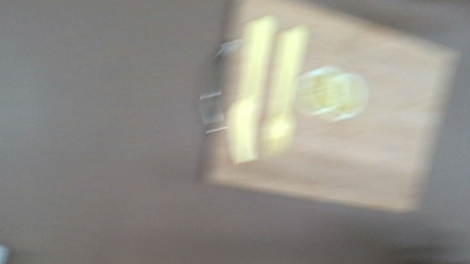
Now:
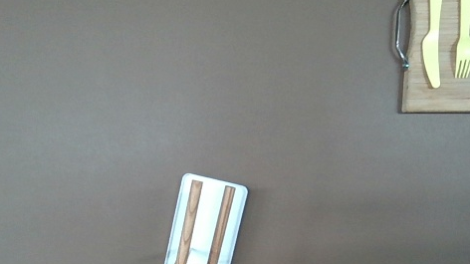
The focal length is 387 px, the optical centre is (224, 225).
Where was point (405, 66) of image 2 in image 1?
[216, 131]
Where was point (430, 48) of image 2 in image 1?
[244, 117]
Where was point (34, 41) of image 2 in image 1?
out of view
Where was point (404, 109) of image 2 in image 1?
[210, 180]
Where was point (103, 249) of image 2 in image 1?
out of view
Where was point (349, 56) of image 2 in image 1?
[151, 106]
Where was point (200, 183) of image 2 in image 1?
out of view
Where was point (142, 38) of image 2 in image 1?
out of view
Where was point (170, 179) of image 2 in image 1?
out of view
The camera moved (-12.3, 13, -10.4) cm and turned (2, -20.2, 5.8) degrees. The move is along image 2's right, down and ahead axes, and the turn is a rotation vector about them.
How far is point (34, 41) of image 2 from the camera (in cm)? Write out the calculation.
In image 1: out of view, so can't triangulate
Estimated depth ≈ 59.6 cm
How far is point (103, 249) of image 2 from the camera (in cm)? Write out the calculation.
In image 1: out of view, so can't triangulate
Estimated depth ≈ 64.0 cm
